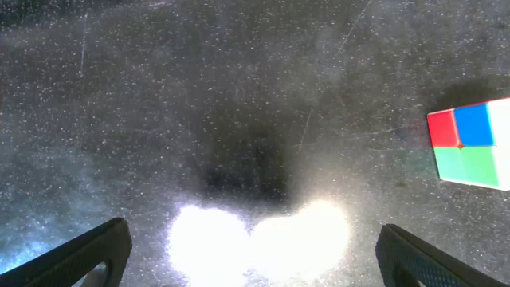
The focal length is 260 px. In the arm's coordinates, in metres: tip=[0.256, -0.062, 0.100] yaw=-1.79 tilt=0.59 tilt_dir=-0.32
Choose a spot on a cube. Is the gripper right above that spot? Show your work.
Cube: pixel (472, 143)
Where the gripper would land: (256, 183)
Offset right in the picture ≈ 0.138 m
Offset up in the picture ≈ 0.030 m
Picture right, in the arm's axes = (cos(yaw), sin(yaw)) = (cos(-1.79), sin(-1.79)) = (-0.217, -0.976)
Picture up, in the arm's axes = (-sin(yaw), cos(yaw)) = (0.976, -0.217)
Move = offset right × picture right + offset up × picture up = 0.138 × (-0.217, -0.976) + 0.030 × (0.976, -0.217) = (-0.001, -0.141) m
Goal = tip + move = (0.256, -0.062) + (-0.001, -0.141) = (0.255, -0.203) m
Length of the move = √((-0.001)² + (-0.141)²) = 0.141 m
Lined up (within 0.02 m)? 0.141 ≥ 0.02, so no
